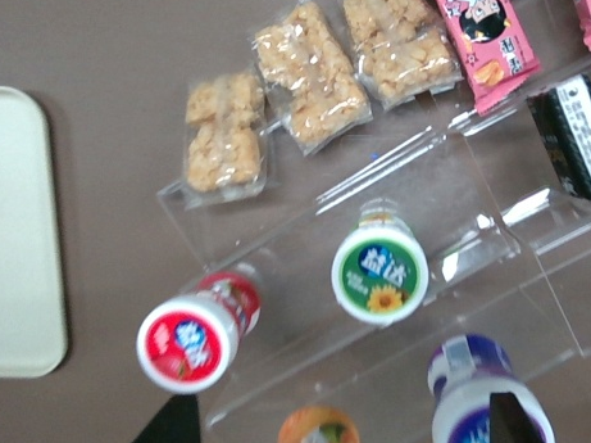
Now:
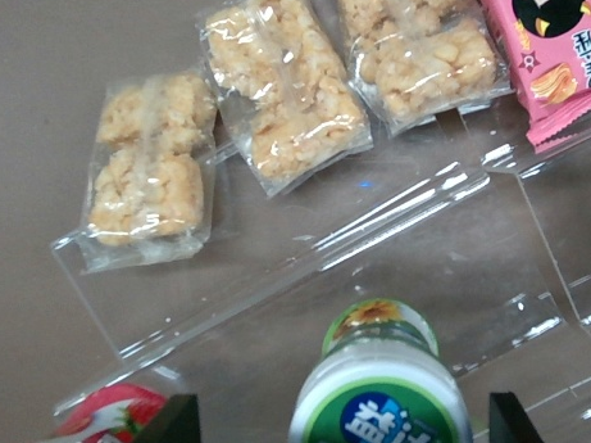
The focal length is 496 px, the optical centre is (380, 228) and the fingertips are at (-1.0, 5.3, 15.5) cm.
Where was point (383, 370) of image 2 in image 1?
[379, 233]
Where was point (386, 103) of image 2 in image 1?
[380, 89]
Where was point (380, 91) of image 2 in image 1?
[376, 81]
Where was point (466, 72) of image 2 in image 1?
[431, 67]
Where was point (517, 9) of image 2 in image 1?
[462, 25]
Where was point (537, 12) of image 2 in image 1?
[476, 26]
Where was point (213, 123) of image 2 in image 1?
[263, 107]
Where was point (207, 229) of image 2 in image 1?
[264, 178]
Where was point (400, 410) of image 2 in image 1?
[388, 253]
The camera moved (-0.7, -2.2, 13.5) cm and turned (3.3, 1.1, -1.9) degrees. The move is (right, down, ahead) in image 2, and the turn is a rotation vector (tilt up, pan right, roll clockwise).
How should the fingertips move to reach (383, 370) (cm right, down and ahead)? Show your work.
In image 1: (379, 233)
Lens distortion: small
With the camera's turn undone = (379, 233) rotated by (-3.3, -1.1, 1.9) degrees = (369, 261)
Shift in y = 261 - 370 = -109 px
Pixels from centre = 261 - 228 = 33 px
Depth = (focal length * move down - pixels from centre * move ahead) / shift = (496 * (-2.2) - 33 * 13.5) / (-109) = (-1091.2 - 445.5) / (-109) = -1536.7 / (-109) = 14.1 cm
Right of the camera = (x - centre x) * depth / focal length = (383 - 380) * 14.1 / 496 = 0.1 cm
Down from the camera = (y - centre y) * depth / focal length = (370 - 228) * 14.1 / 496 = 4.0 cm
From the fingertips = (right, down, depth) - fingertips = (0.1, 4.0, 14.1) - (-1.0, 5.3, 15.5) = (1.1, -1.3, -1.4) cm
If I closed now, would that point be between the fingertips? maybe
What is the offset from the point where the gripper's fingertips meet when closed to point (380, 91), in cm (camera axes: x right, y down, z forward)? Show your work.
In image 1: (376, 81)
Lens distortion: small
With the camera's turn undone = (376, 81) rotated by (-3.3, -1.1, 1.9) degrees = (371, 111)
Shift in y = 111 - 91 = 20 px
Pixels from centre = 111 - 228 = -117 px
Depth = (focal length * move down - pixels from centre * move ahead) / shift = (496 * (-2.2) - (-117) * 13.5) / 20 = (-1091.2 - (-1579.5)) / 20 = 488.3 / 20 = 24.4 cm
Right of the camera = (x - centre x) * depth / focal length = (380 - 380) * 24.4 / 496 = 0.0 cm
Down from the camera = (y - centre y) * depth / focal length = (91 - 228) * 24.4 / 496 = -6.7 cm
From the fingertips = (right, down, depth) - fingertips = (0.0, -6.7, 24.4) - (-1.0, 5.3, 15.5) = (1.0, -12.0, 8.9) cm
If I closed now, would that point be between the fingertips? no
